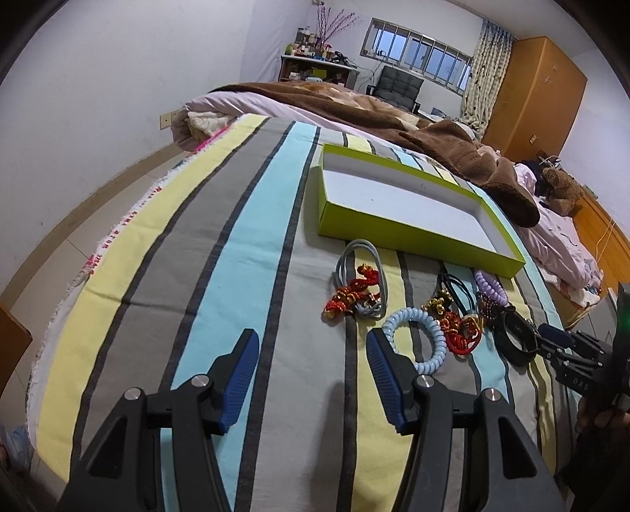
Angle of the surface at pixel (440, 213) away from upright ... 89°
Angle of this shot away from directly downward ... 46°
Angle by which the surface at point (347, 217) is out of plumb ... 1°
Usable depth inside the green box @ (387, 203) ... 3.0cm
